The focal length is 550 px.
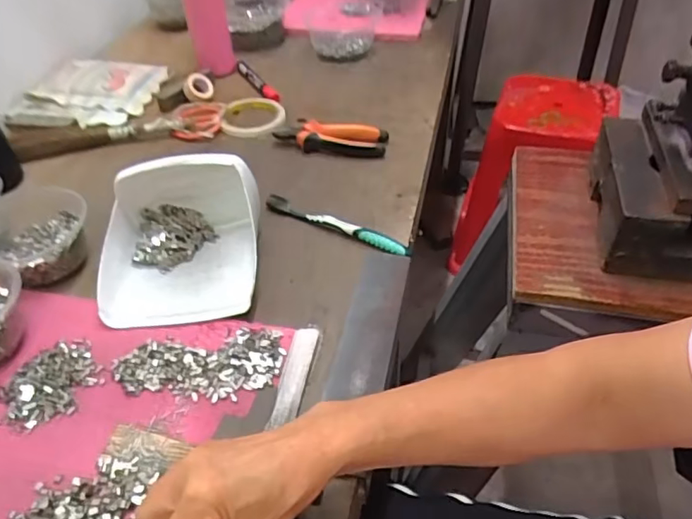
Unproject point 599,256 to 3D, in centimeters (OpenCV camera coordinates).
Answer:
(28.7, -0.3, 62.9)

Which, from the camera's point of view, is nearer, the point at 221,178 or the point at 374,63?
the point at 221,178

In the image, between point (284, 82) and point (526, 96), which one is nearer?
point (284, 82)

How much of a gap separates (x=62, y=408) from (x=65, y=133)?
46.0cm

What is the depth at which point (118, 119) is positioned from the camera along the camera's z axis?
824 mm

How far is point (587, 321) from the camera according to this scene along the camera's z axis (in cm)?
59.9

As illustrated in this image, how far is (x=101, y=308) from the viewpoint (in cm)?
51.1

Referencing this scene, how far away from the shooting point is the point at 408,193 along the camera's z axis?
67.0 cm

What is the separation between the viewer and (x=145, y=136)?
2.549 feet

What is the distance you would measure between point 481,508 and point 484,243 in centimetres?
45.7

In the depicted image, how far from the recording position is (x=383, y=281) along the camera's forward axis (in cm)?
55.1

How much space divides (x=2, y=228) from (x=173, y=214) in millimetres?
185

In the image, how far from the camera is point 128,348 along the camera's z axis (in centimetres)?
49.2

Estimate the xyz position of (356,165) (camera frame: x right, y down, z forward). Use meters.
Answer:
(0.014, -0.120, 0.720)

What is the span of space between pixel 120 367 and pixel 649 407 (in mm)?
410

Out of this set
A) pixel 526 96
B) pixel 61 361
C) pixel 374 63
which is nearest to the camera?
pixel 61 361

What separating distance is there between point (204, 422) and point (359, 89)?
56.6 centimetres

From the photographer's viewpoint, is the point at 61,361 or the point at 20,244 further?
the point at 20,244

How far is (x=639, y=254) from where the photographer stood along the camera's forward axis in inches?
23.25

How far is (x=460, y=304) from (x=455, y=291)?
0.043 metres

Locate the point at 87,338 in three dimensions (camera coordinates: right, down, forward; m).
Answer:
(-0.235, 0.073, 0.501)

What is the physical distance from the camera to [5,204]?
1.974 feet

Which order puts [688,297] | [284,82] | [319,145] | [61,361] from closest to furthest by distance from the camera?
[61,361], [688,297], [319,145], [284,82]
